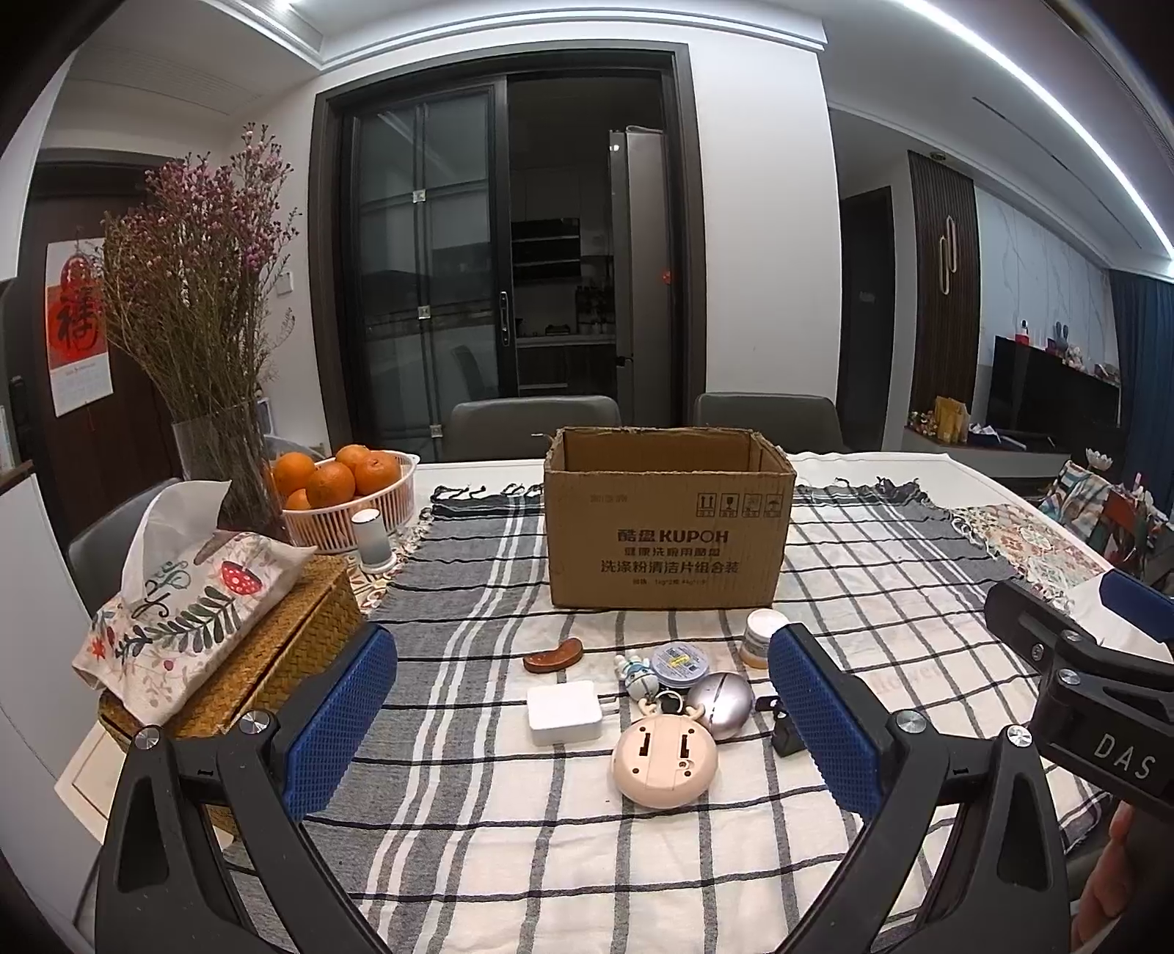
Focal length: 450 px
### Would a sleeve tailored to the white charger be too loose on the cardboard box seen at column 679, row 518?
No

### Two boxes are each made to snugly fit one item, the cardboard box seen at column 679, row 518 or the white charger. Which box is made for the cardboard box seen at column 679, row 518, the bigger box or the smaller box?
The bigger box

